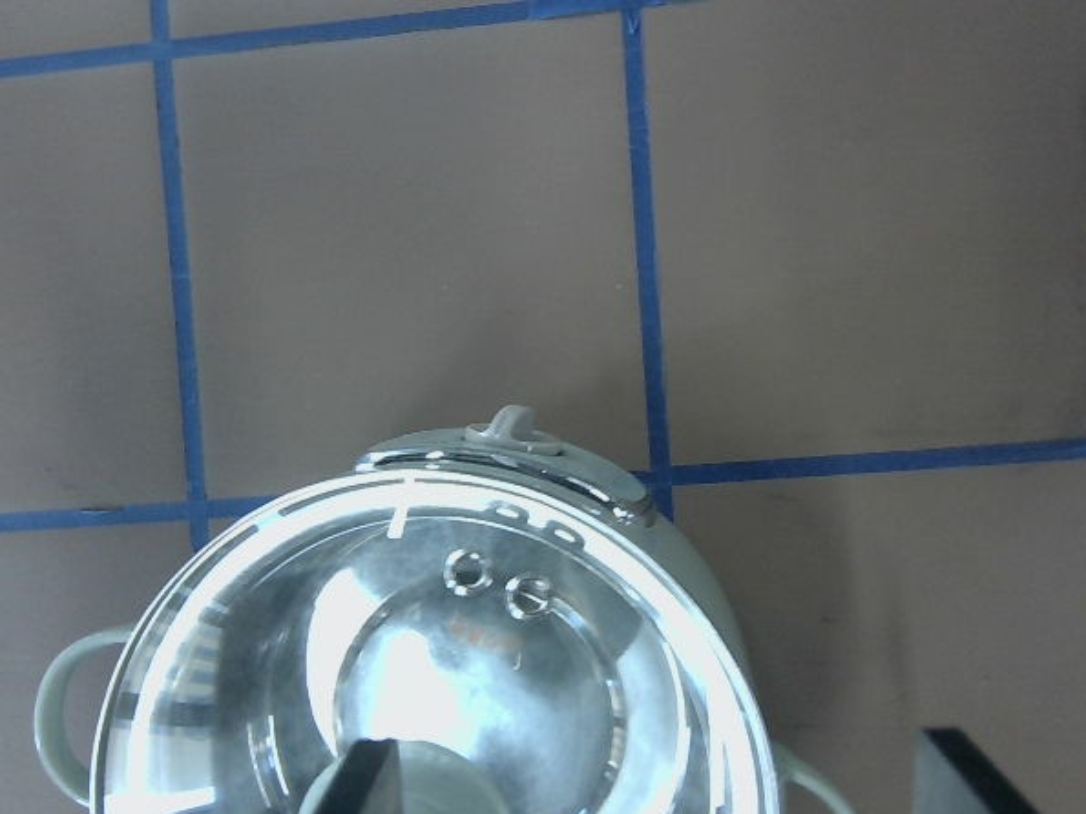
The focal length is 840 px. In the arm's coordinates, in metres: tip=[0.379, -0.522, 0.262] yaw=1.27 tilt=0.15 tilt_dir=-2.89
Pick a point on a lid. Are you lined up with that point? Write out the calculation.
Lid: at (451, 603)
Going straight down, the gripper lands at: (656, 621)
Error right in the picture ~ -0.092 m
Error up in the picture ~ -0.007 m, ignoring height (the point only appears above the landing spot because of the viewpoint)
Picture right, in the arm's axes = (cos(yaw), sin(yaw)) = (cos(1.27), sin(1.27)) = (0.296, 0.955)
Picture up, in the arm's axes = (-sin(yaw), cos(yaw)) = (-0.955, 0.296)
Move = error right * picture right + error up * picture up = -0.092 * (0.296, 0.955) + (-0.007) * (-0.955, 0.296) = (-0.021, -0.090) m
Goal = tip + move = (0.379, -0.522) + (-0.021, -0.090) = (0.358, -0.612) m
Length of the move = sqrt((-0.021)**2 + (-0.090)**2) = 0.092 m
Lined up (within 0.02 m)? 0.092 >= 0.02, so no
